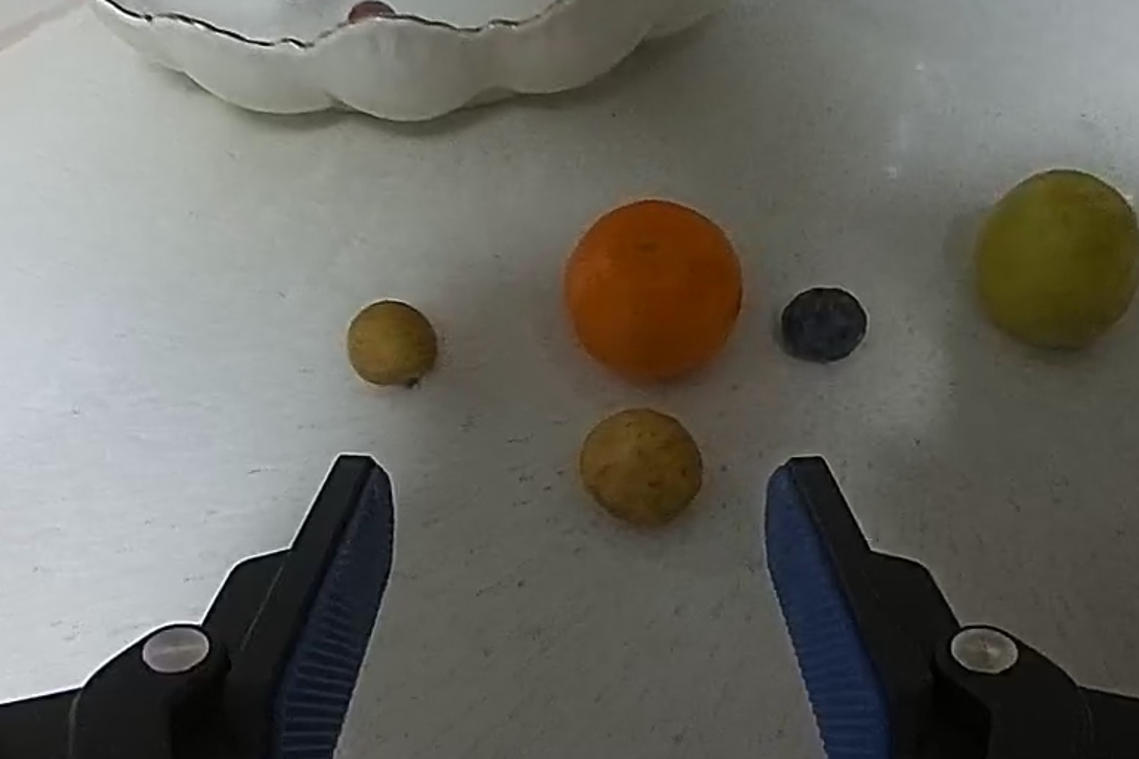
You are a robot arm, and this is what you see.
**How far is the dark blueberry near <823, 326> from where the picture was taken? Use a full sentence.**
The range from the camera to the dark blueberry near <823, 326> is 23.1 cm.

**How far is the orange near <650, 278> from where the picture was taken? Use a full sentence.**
The range from the camera to the orange near <650, 278> is 21.7 cm.

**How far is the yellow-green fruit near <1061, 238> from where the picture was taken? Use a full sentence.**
The range from the camera to the yellow-green fruit near <1061, 238> is 21.2 cm.

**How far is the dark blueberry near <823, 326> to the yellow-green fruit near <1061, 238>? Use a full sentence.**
Measured in 3D, the distance from the dark blueberry near <823, 326> to the yellow-green fruit near <1061, 238> is 6.8 cm.

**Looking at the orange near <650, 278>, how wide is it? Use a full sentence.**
The real width of the orange near <650, 278> is roughly 4.4 cm.

